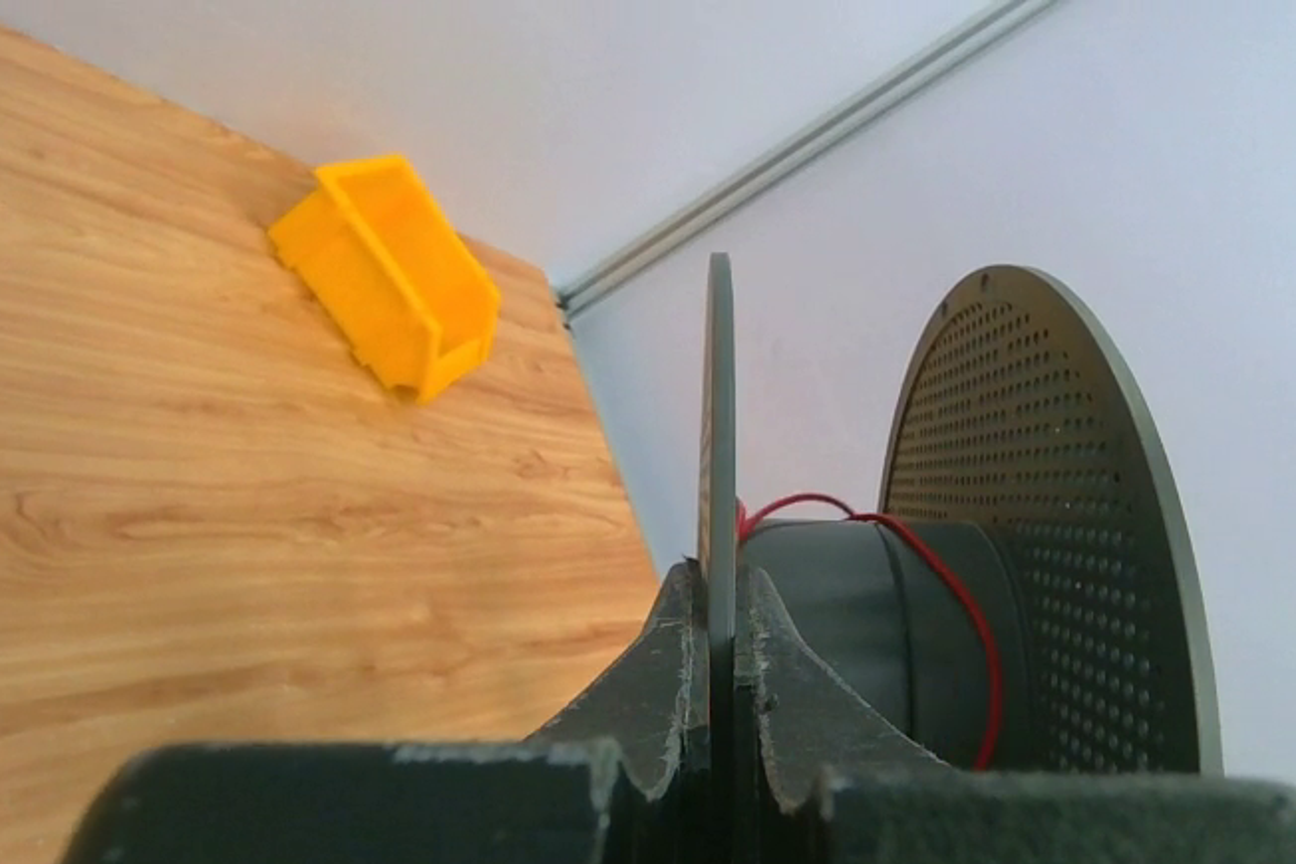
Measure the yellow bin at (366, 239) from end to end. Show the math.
True size ≈ 18.4 cm
Edge pixels: (316, 171), (460, 376)
Size in pixels = √((460 − 316)² + (376 − 171)²) = 251 px
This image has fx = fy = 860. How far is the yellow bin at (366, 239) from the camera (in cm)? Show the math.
Depth = focal length × true size ÷ size in pixels = 860 × 18.4 ÷ 251 = 63.0 cm
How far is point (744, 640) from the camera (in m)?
0.108
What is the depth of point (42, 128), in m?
0.523
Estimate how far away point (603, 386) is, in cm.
108.2
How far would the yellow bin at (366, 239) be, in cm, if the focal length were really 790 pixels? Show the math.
Depth = focal length × true size ÷ size in pixels = 790 × 18.4 ÷ 251 = 57.9 cm
